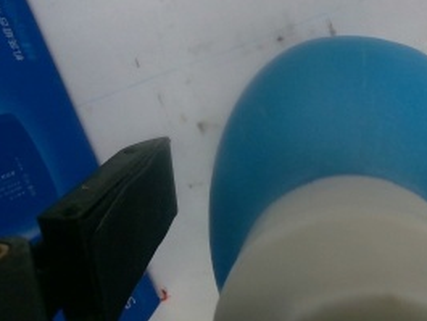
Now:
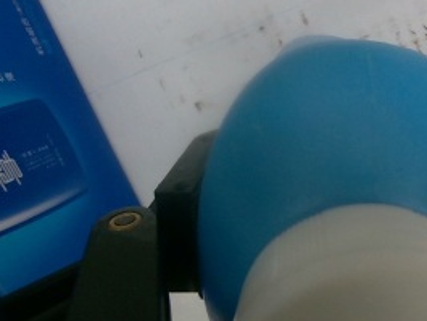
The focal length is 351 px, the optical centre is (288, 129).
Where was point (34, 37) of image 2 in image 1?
[13, 40]
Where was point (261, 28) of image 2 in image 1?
[280, 38]
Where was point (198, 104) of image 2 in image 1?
[202, 124]
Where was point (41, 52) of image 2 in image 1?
[19, 57]
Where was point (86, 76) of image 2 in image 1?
[75, 86]
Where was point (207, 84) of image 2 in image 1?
[212, 102]
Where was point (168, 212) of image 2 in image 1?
on the gripper
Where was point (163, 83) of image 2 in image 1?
[162, 98]
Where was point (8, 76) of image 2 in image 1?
out of view
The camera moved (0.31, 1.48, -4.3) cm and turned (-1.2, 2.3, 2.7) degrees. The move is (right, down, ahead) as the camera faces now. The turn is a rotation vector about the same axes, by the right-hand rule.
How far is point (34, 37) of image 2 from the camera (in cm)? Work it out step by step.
Same point in image 1: (13, 40)
Lens distortion: small
With the camera's turn undone = (13, 40) rotated by (1.2, -2.3, -2.7) degrees = (-16, 43)
Parallax in x = -16 - 34 = -50 px
Pixels from centre = -16 - 288 = -304 px
Depth = (focal length × move right - pixels from centre × move ahead) / parallax = (351 × 0.31 - (-304) × (-4.3)) / (-50) = (108.81 - 1307.2) / (-50) = -1198.39 / (-50) = 24.0 cm
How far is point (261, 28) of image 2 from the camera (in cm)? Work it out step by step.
Same point in image 1: (280, 38)
Lens distortion: small
With the camera's turn undone = (280, 38) rotated by (1.2, -2.3, -2.7) degrees = (261, 31)
Parallax in y = 31 - 28 = 3 px, too small to triangulate
Estimated depth ≈ 25.6 cm
